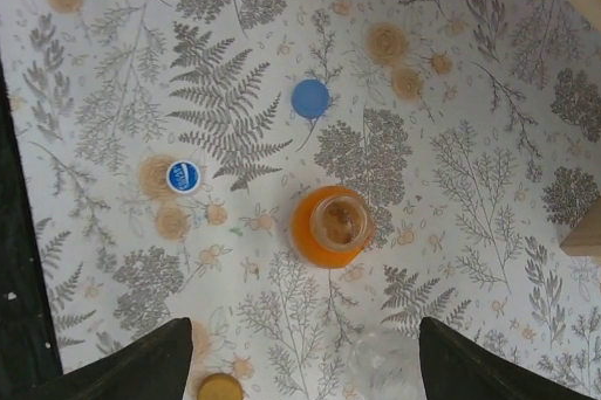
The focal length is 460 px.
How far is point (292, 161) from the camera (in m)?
0.415
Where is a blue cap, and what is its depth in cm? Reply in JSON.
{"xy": [309, 94], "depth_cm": 41.0}
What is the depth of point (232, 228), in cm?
41.0
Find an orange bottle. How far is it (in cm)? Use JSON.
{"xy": [333, 228], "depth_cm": 31.4}
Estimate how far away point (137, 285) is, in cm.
40.3
